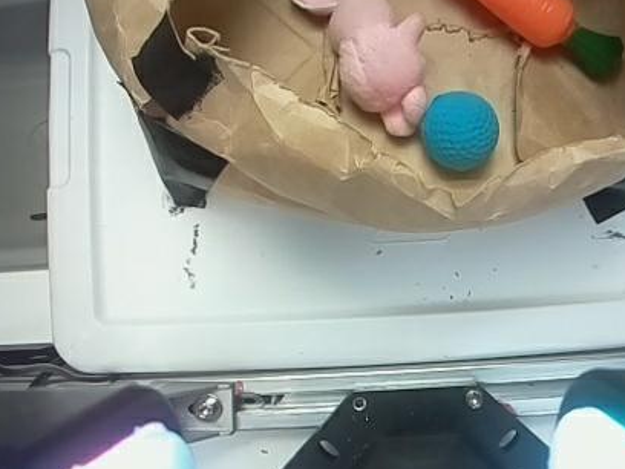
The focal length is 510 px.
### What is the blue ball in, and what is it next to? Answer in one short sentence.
The blue ball is in the brown paper container, next to the pink toy.

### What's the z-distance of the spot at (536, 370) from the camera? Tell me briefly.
Looks like 27.3 cm.

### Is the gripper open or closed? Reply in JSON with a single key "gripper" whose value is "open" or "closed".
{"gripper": "open"}

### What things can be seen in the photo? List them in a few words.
pink toy, blue ball, orange toy carrot, brown paper container, black tape, white tray, metal rail

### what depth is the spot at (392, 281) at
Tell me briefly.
It's 28.4 cm away.

